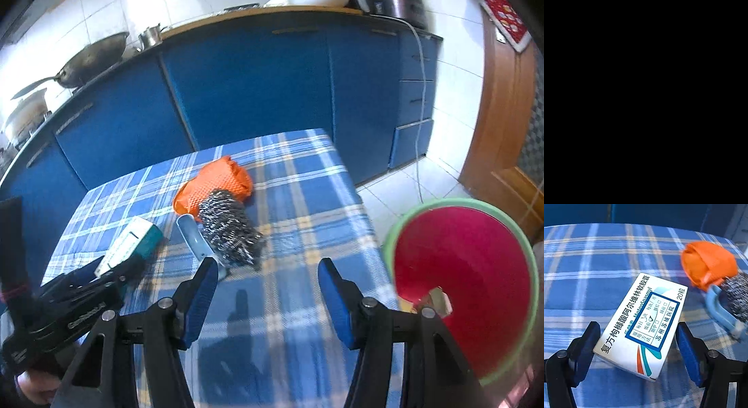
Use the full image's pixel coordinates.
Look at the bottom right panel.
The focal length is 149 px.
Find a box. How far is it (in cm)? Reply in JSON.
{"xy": [642, 325], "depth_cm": 11.0}
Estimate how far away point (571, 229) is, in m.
0.252
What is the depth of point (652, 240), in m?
0.249
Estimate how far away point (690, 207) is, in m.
0.546
